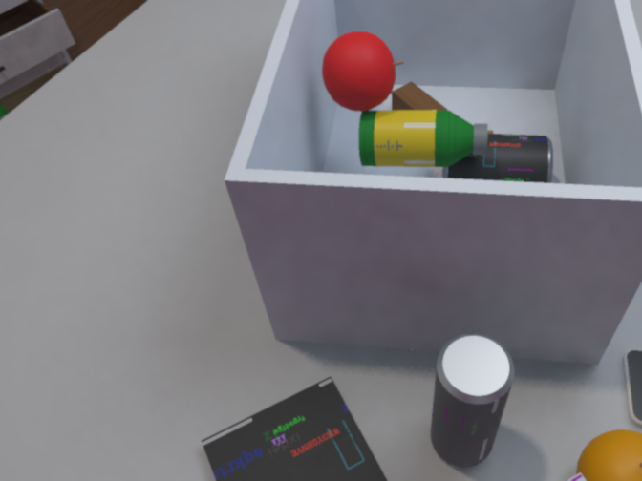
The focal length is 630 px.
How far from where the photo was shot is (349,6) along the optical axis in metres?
0.746

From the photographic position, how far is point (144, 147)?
2.619 ft

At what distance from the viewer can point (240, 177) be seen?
436 millimetres

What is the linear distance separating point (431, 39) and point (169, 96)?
1.165 ft

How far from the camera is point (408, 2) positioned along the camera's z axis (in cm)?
72.8

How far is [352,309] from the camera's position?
0.544 m

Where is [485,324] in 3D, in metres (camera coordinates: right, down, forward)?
(0.141, 0.072, 0.529)

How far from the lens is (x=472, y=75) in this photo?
0.792m

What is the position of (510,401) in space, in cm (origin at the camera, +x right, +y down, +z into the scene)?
(16.7, 14.2, 54.2)

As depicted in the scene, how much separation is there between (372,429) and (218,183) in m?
0.350

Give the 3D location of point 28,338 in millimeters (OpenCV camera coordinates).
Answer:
(-288, 96, 638)

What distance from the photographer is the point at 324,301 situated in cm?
53.9

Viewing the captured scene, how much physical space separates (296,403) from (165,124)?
1.432 feet

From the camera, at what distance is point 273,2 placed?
98.1cm

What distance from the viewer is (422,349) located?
58.1 cm

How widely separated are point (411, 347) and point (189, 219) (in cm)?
29.5
